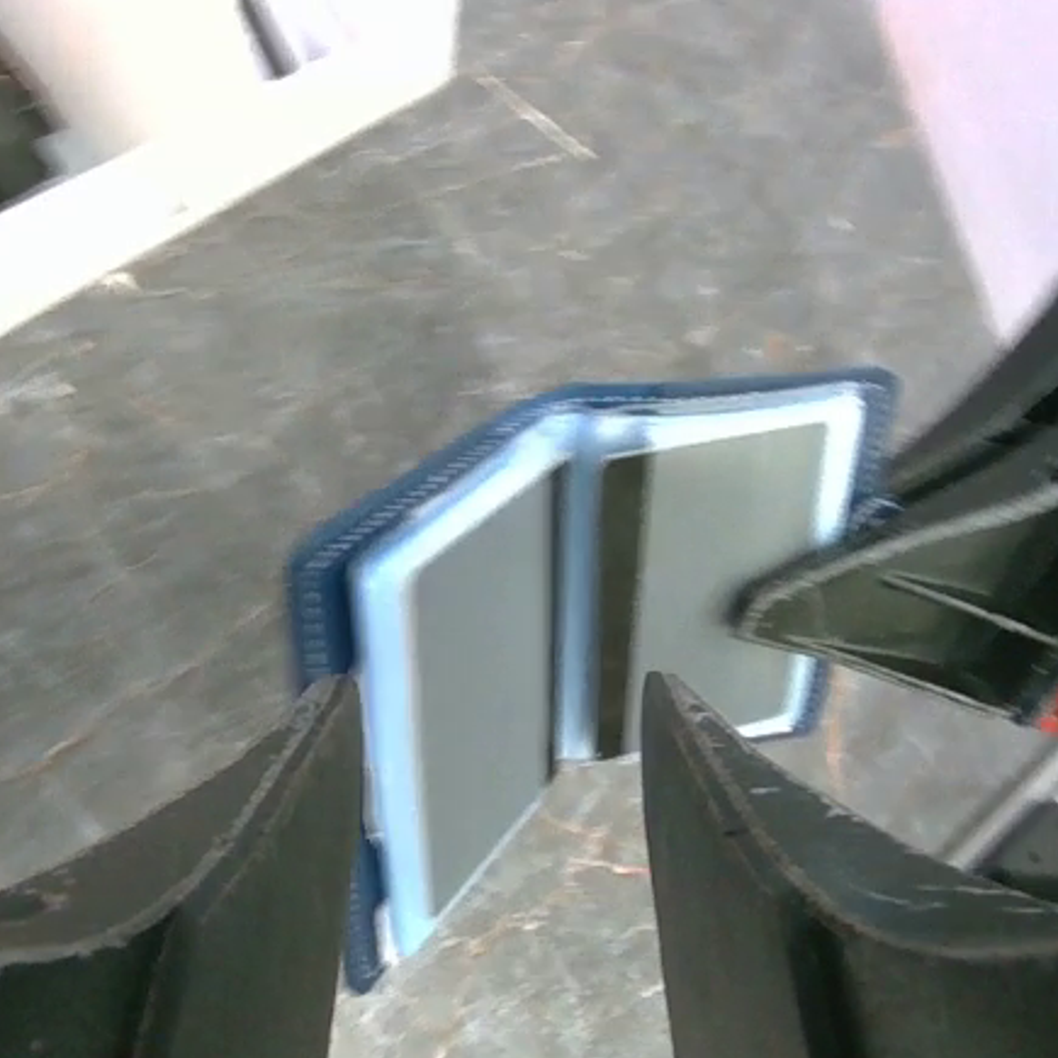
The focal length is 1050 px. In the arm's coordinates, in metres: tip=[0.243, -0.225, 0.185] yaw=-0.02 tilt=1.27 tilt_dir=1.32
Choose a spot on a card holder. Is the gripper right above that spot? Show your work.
Card holder: at (529, 577)
Where the gripper would land: (122, 802)
Gap right in the picture: about 0.035 m
Gap up in the picture: about 0.035 m
Picture right, in the arm's axes = (cos(yaw), sin(yaw)) = (cos(-0.02), sin(-0.02)) = (1.000, -0.020)
Picture up, in the arm's axes = (-sin(yaw), cos(yaw)) = (0.020, 1.000)
Move = gap right * picture right + gap up * picture up = 0.035 * (1.000, -0.020) + 0.035 * (0.020, 1.000) = (0.036, 0.034) m
Target = tip + move = (0.243, -0.225) + (0.036, 0.034) = (0.279, -0.191) m
Distance to move = sqrt(0.036^2 + 0.034^2) = 0.050 m
Lined up (within 0.02 m)? 0.050 >= 0.02, so no
